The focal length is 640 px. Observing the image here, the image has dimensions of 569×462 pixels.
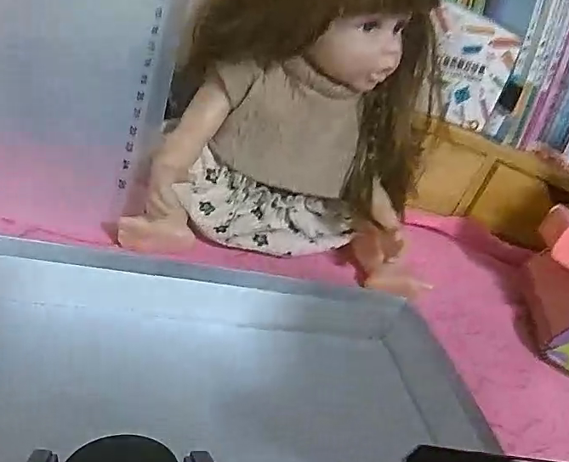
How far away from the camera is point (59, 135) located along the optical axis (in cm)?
33.7

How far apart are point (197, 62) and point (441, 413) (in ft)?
0.800

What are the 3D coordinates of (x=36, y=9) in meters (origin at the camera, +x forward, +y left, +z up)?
(0.310, 0.127, 0.124)

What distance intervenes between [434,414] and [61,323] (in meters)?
0.202

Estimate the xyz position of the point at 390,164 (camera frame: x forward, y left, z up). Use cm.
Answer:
(42.4, -7.3, 4.5)

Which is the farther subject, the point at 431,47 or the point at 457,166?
the point at 457,166

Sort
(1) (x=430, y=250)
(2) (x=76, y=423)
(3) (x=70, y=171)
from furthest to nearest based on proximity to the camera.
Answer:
(1) (x=430, y=250), (3) (x=70, y=171), (2) (x=76, y=423)

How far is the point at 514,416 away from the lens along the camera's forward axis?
0.389 meters

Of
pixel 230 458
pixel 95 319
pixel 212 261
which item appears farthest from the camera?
pixel 212 261

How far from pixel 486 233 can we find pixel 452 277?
10.5 cm

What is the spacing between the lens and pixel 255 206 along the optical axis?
16.71 inches

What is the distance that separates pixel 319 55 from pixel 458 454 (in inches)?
9.67

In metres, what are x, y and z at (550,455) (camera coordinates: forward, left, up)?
(0.374, -0.182, -0.137)

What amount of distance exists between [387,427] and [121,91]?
0.233 metres

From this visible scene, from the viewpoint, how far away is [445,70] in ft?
1.672

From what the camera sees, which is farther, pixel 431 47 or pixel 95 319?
pixel 431 47

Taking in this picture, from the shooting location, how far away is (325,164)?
40.9 centimetres

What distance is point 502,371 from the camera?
0.428m

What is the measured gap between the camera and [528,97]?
570mm

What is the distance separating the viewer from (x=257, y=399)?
290 millimetres

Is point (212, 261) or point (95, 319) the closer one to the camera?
point (95, 319)

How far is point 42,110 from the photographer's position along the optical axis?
328 mm

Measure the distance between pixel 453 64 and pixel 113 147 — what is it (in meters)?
0.303
